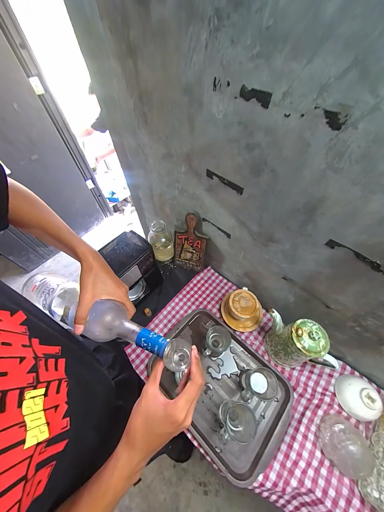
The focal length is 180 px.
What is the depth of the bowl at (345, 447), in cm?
47.3
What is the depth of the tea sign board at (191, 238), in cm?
75.0
